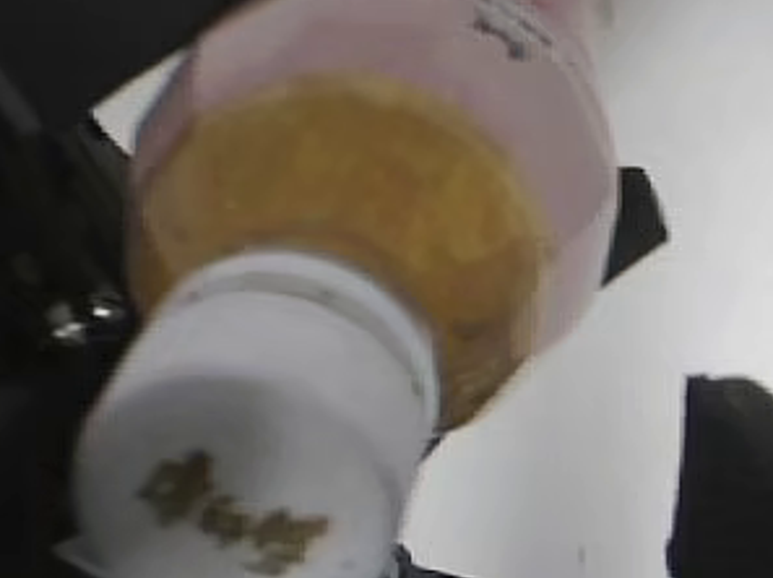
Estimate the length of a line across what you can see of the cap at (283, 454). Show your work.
Actual size ≈ 3.0 cm
Edges: (105, 396), (406, 494)
Size in pixels = sqrt((406 - 105)^2 + (494 - 396)^2) = 317 px
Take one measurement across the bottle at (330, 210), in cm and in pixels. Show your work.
Actual size ≈ 6.1 cm
Edges: (167, 88), (526, 358)
Size in pixels = sqrt((526 - 167)^2 + (358 - 88)^2) = 449 px
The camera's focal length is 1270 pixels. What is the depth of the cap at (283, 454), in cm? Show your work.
Distance from the camera = focal length * actual size / size in pixels = 1270 * 3.0 / 317 = 12.0 cm
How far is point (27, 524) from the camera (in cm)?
11.3
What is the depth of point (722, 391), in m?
0.11
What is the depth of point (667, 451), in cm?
35.6
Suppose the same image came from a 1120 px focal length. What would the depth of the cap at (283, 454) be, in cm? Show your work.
Distance from the camera = focal length * actual size / size in pixels = 1120 * 3.0 / 317 = 10.6 cm
